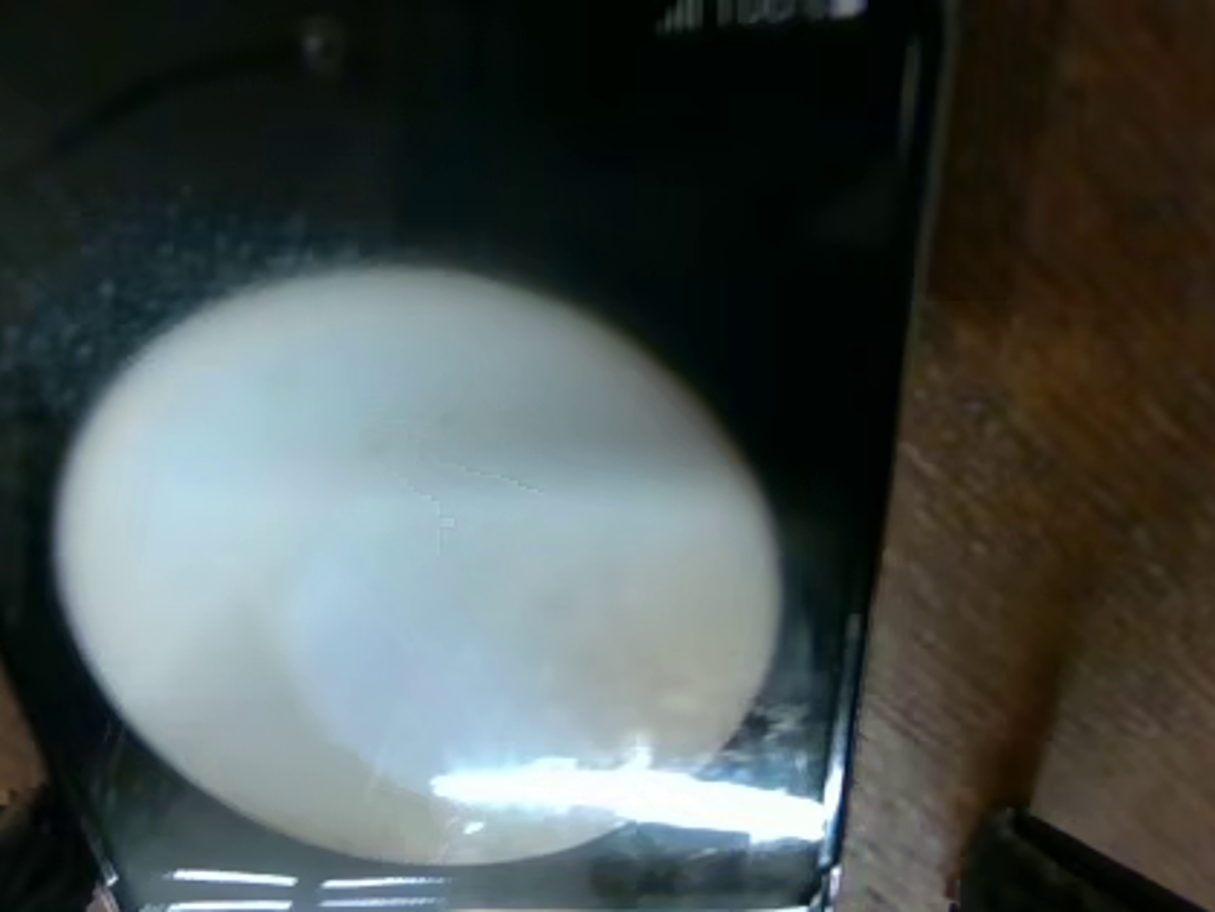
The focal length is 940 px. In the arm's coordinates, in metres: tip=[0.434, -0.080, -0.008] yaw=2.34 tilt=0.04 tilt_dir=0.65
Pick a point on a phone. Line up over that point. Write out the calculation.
Phone: pixel (70, 163)
Going straight down, the gripper lands at: (537, 856)
Gap right in the picture: about -0.032 m
Gap up in the picture: about 0.066 m
Picture right, in the arm's axes = (cos(yaw), sin(yaw)) = (cos(2.34), sin(2.34)) = (-0.696, 0.718)
Picture up, in the arm's axes = (-sin(yaw), cos(yaw)) = (-0.718, -0.696)
Move = gap right * picture right + gap up * picture up = -0.032 * (-0.696, 0.718) + 0.066 * (-0.718, -0.696) = (-0.025, -0.069) m
Target = tip + move = (0.434, -0.080) + (-0.025, -0.069) = (0.409, -0.149) m
Distance to move = sqrt((-0.025)^2 + (-0.069)^2) = 0.073 m
Lined up before moving (within 0.02 m)? 0.073 >= 0.02, so no
